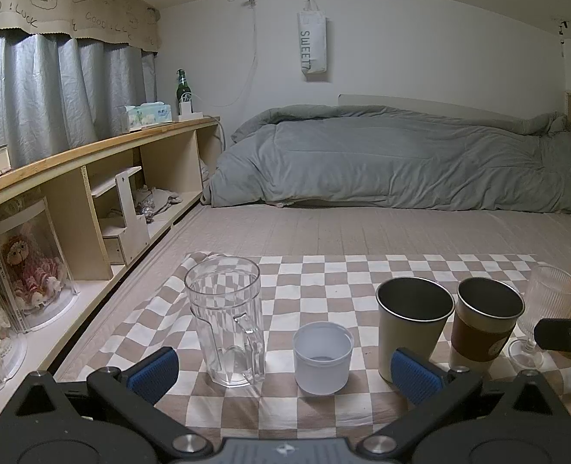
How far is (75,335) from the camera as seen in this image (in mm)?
500

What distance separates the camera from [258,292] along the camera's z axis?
1.045 feet

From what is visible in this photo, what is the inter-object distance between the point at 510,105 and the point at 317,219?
4.310ft

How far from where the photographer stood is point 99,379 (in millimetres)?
83

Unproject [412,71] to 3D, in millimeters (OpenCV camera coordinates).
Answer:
(603, -797, 1333)

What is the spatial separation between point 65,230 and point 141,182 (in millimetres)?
697

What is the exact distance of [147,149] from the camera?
1.191 meters

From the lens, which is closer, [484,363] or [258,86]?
[484,363]

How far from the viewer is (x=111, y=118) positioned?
3.667ft

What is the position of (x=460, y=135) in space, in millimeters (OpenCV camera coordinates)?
(778, -456, 1253)

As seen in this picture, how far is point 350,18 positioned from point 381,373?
1.511 m

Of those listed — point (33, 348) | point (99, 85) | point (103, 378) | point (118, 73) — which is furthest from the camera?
point (118, 73)

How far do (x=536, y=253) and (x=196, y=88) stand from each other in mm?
1556

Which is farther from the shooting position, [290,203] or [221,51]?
[221,51]

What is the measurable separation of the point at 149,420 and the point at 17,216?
55.7 cm

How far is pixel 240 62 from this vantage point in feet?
4.511

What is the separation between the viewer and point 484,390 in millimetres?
79

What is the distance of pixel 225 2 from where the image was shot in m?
1.251

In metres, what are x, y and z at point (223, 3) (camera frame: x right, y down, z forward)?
(-0.291, -1.127, 1.253)

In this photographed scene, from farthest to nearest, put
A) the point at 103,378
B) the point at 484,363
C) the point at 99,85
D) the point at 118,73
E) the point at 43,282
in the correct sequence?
1. the point at 118,73
2. the point at 99,85
3. the point at 43,282
4. the point at 484,363
5. the point at 103,378

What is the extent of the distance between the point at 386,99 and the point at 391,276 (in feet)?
3.756

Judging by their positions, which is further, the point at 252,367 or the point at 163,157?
the point at 163,157

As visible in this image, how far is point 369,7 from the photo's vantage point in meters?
1.224
